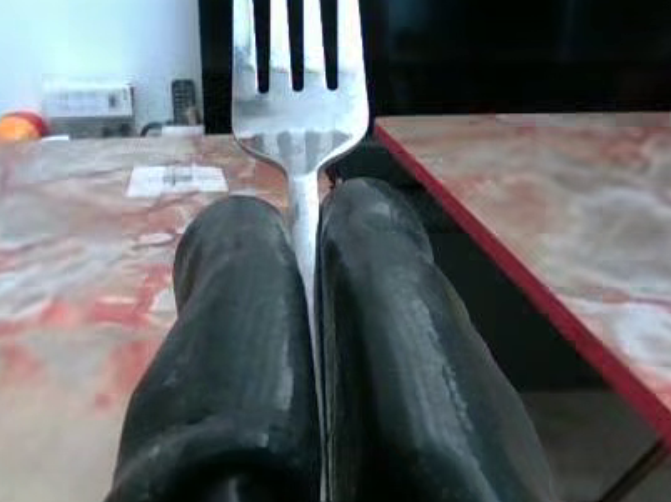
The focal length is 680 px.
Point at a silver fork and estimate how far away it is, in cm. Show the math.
Location: (299, 130)
Edges: (232, 125), (368, 125)
Size in pixels = 368 - 232 = 136 px
Physical size ≈ 2.3 cm
Distance from the camera = focal length · physical size / size in pixels = 680 · 2.3 / 136 = 11.5 cm
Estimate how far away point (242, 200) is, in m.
0.09
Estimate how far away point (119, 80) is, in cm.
115.1
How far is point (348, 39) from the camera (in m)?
0.12
